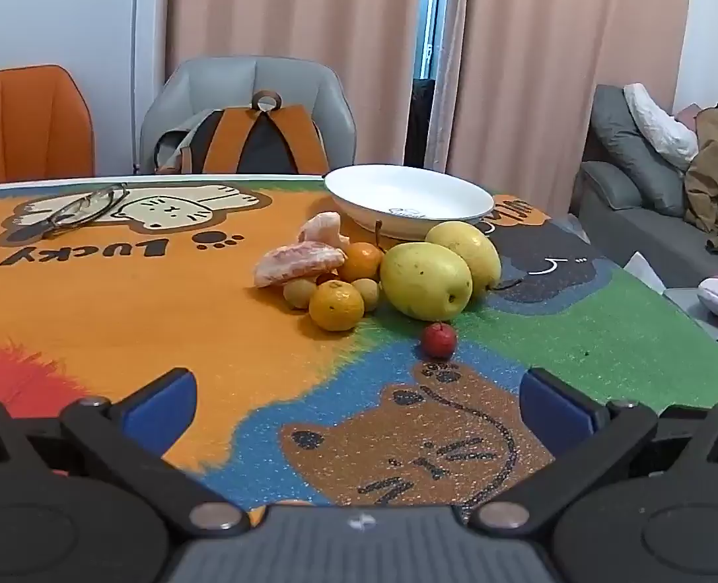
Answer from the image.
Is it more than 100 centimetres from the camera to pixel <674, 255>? Yes
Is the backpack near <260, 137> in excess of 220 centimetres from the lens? No
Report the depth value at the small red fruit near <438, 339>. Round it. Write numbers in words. Thirty-four centimetres
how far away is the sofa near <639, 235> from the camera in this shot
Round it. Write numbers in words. One hundred seventy-eight centimetres
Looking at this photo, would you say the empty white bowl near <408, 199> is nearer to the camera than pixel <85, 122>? Yes
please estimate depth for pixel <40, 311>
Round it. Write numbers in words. Thirty-four centimetres
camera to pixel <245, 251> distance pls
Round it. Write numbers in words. Forty-eight centimetres
